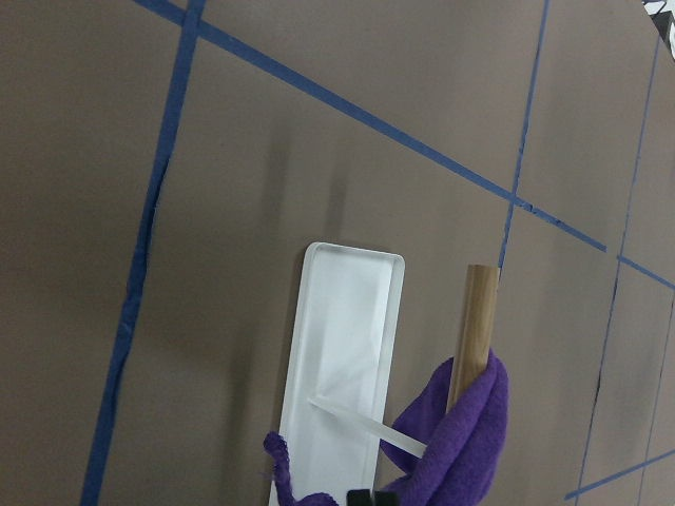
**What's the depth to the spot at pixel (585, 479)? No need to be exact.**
Estimated at 84 centimetres.

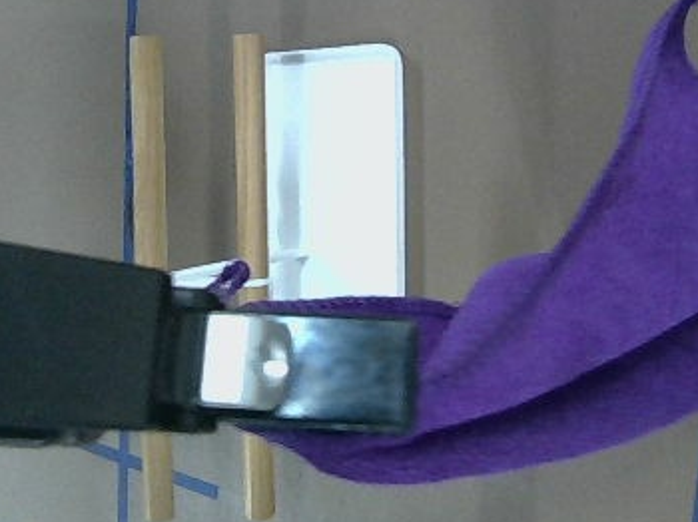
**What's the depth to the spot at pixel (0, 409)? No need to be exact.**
Estimated at 11 centimetres.

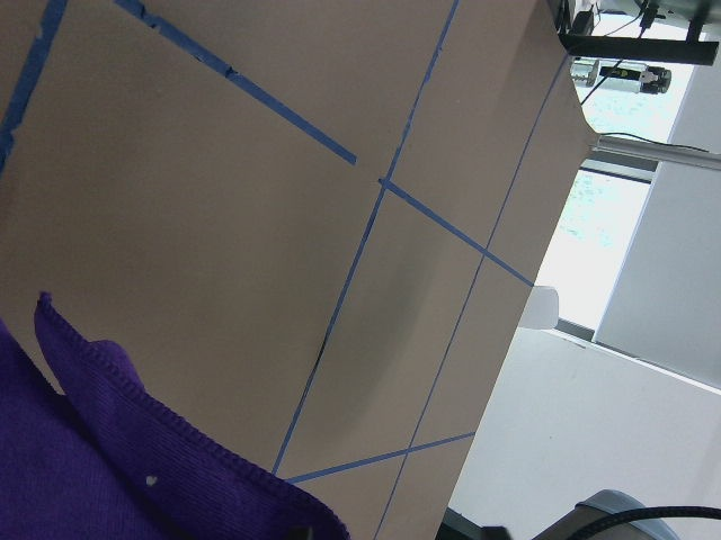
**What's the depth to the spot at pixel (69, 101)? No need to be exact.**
Estimated at 33 centimetres.

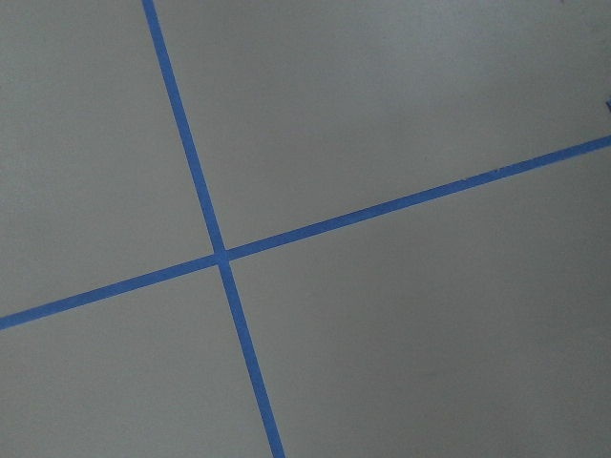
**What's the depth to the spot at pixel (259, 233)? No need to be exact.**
Estimated at 40 centimetres.

